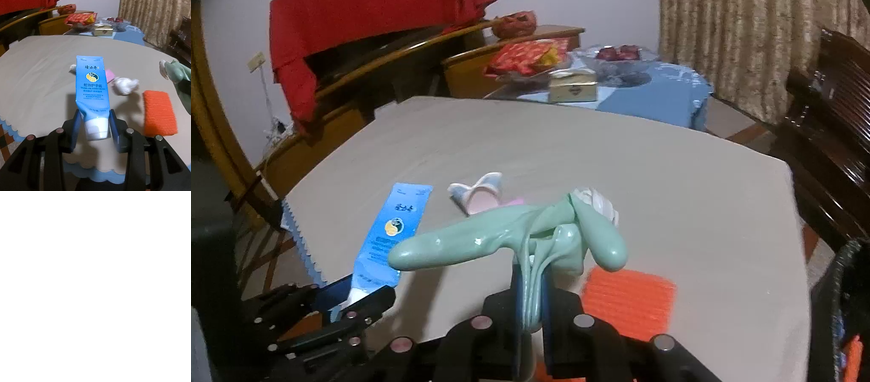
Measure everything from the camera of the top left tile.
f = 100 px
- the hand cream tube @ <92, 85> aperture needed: 4.4 centimeters.
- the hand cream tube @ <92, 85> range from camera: 13.8 centimeters.
